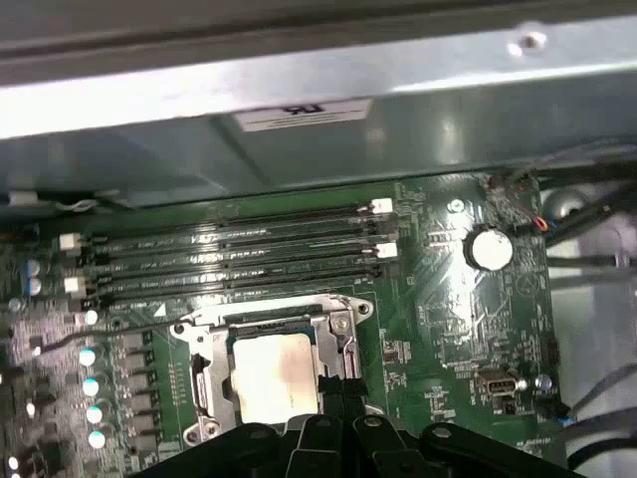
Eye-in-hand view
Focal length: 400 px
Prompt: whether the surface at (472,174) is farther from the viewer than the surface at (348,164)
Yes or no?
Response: yes

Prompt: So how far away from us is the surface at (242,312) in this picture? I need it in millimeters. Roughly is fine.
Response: about 199 millimetres

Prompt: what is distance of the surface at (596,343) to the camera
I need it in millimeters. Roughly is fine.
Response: about 214 millimetres

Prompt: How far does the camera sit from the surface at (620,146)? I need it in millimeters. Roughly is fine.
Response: about 180 millimetres

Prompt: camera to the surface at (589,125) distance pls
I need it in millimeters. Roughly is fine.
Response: about 129 millimetres

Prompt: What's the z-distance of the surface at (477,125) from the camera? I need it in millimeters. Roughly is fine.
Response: about 112 millimetres

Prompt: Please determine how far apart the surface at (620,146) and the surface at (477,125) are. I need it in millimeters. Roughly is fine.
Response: about 116 millimetres

